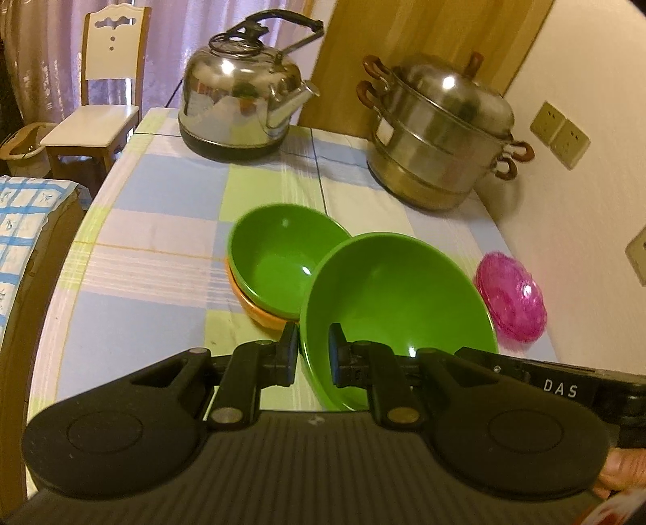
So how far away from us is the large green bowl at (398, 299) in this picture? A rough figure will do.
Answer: approximately 225 mm
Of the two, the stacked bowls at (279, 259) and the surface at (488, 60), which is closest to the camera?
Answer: the stacked bowls at (279, 259)
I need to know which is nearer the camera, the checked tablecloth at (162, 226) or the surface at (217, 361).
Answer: the surface at (217, 361)
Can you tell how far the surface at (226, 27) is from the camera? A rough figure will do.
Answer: approximately 1091 mm
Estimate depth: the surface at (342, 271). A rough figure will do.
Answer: approximately 201 mm
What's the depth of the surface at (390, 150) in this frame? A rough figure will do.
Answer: approximately 546 mm
